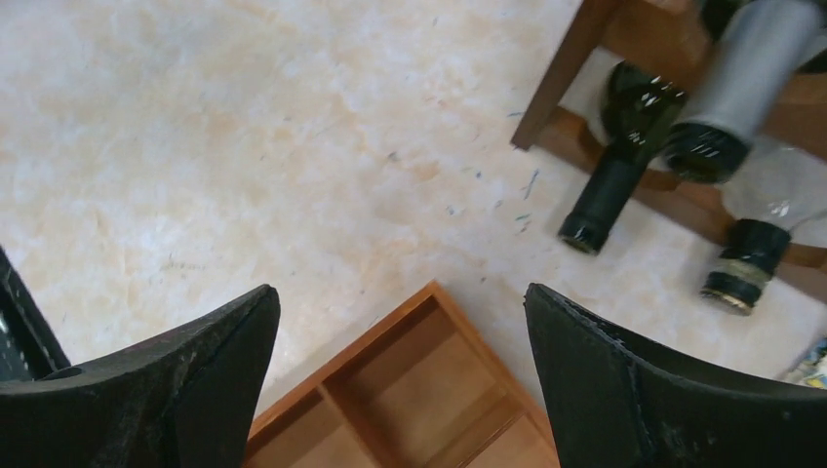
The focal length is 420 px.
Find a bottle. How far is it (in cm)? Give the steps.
Position in the image: (770, 33)
Edge pixels: (709, 66), (772, 104)
Apparent size = sqrt((772 - 709)**2 + (104 - 66)**2) = 74 px
True size ~ 2.7 cm
Distance from the camera = focal length * true size / apparent size = 420 * 2.7 / 74 = 15.3 cm
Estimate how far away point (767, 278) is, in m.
0.250
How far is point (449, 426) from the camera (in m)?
0.272
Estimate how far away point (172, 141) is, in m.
0.316
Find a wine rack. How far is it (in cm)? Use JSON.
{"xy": [649, 29], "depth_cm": 17.9}
